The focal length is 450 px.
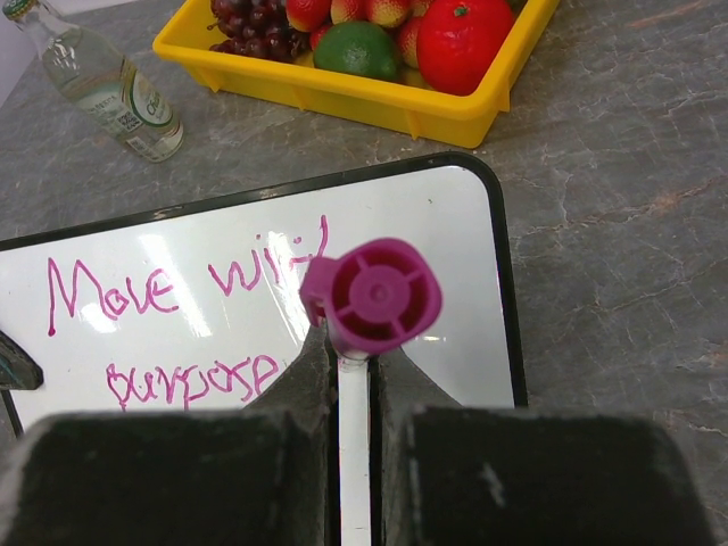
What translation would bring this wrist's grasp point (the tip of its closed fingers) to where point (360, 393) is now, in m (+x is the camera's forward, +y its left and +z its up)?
(0.056, -0.001, -0.037)

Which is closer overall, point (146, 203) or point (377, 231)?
point (377, 231)

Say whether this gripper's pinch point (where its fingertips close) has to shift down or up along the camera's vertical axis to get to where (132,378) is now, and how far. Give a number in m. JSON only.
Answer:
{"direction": "down", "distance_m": 0.039}

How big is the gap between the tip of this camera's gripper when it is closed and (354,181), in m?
0.068

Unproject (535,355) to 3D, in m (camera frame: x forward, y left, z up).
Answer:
(0.274, -0.107, -0.051)

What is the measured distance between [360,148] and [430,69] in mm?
87

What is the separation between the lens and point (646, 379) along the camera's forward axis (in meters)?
0.250

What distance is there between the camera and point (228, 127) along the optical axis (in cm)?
46.0

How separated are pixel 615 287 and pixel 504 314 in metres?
0.137

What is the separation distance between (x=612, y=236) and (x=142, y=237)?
282mm

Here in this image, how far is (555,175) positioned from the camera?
1.050 feet

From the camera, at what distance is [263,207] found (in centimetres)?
20.1

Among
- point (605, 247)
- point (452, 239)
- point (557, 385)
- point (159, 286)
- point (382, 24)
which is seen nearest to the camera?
point (452, 239)

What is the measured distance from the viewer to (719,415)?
9.18 inches

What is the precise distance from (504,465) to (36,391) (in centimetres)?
31.5

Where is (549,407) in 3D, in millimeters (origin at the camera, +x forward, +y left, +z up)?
(260, -111, -79)

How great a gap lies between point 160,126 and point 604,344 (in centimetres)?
43.2

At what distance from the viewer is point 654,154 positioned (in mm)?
303

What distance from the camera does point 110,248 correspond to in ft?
0.745

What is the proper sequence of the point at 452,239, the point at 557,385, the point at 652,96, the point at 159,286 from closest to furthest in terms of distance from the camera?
1. the point at 452,239
2. the point at 159,286
3. the point at 557,385
4. the point at 652,96

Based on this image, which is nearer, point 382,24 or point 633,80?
point 633,80

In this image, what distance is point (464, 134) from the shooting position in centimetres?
33.4

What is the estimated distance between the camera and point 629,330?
263 mm

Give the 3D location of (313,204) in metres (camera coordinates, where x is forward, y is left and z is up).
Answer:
(0.193, 0.021, 0.030)

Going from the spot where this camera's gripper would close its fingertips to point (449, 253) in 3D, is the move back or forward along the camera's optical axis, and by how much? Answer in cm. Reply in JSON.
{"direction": "forward", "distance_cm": 3.3}

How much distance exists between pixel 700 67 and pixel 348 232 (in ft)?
1.022

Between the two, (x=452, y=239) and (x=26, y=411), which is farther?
(x=26, y=411)
